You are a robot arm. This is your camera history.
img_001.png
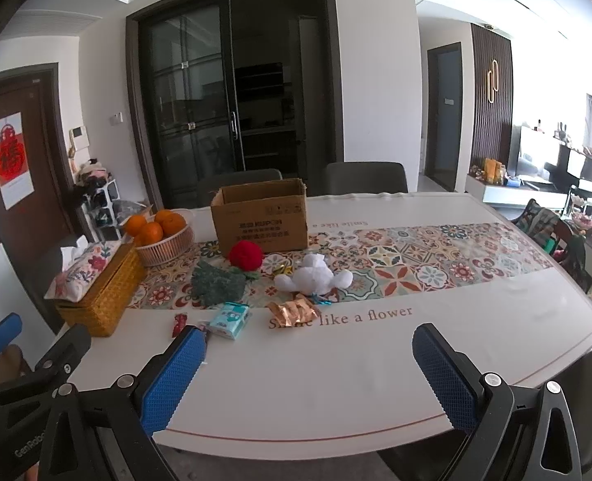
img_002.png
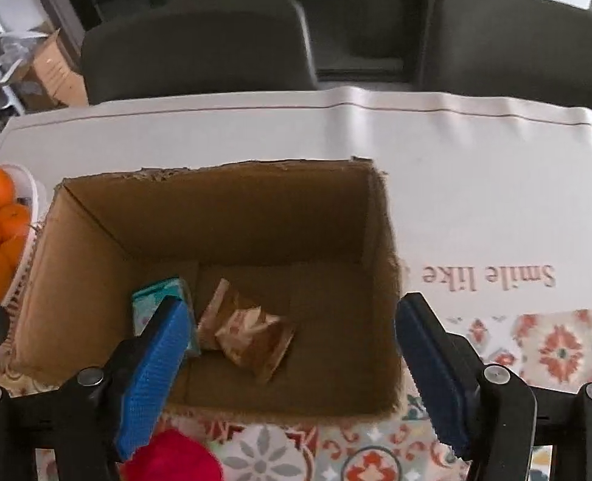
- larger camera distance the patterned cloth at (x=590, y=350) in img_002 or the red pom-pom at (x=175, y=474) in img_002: the patterned cloth
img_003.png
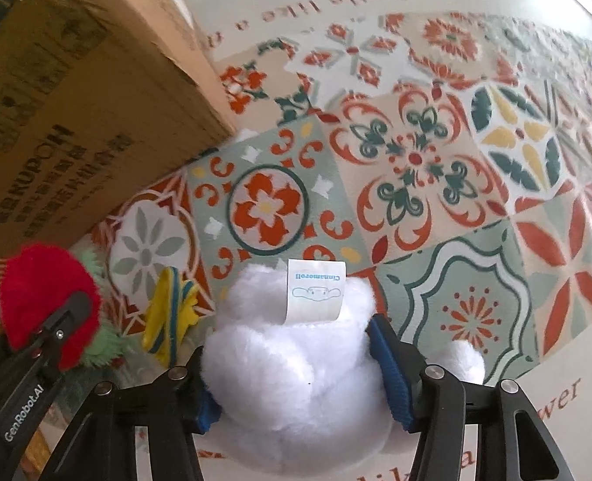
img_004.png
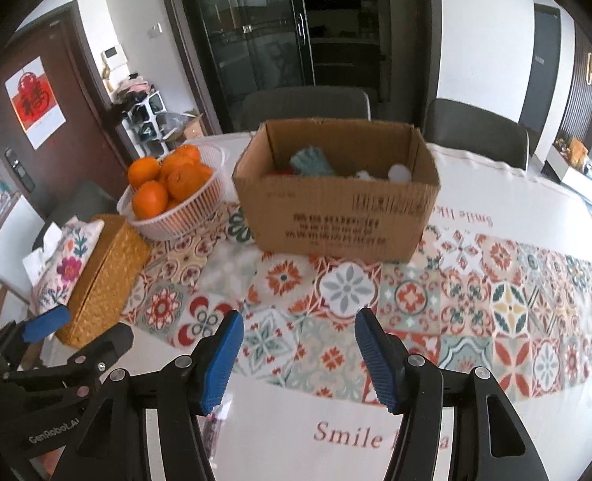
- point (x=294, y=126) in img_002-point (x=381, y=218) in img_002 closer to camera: point (x=381, y=218) in img_002
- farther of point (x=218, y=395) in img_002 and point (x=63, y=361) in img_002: point (x=218, y=395) in img_002
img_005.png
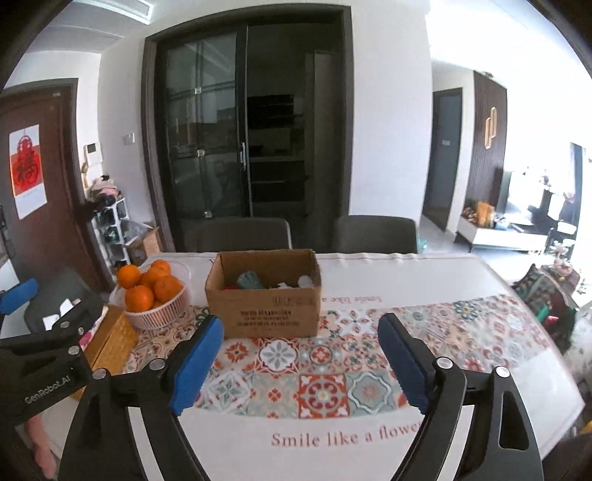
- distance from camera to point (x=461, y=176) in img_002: 38.2 centimeters
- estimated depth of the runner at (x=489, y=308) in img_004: 26.0 centimeters
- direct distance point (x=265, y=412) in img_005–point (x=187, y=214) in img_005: 176.2 centimeters
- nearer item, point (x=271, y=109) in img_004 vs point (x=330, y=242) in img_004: point (x=330, y=242) in img_004
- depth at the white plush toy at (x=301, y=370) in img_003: 7.5 centimeters
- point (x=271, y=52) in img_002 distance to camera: 44.2 centimeters
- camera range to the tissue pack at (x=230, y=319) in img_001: 43.0 centimeters
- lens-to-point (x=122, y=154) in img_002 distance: 45.7 centimeters
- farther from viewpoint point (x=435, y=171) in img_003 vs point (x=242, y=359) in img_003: point (x=435, y=171) in img_003
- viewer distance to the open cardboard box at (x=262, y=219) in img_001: 60.5 centimeters
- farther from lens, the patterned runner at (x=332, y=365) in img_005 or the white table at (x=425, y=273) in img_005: the white table
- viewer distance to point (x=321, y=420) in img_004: 21.9 centimeters
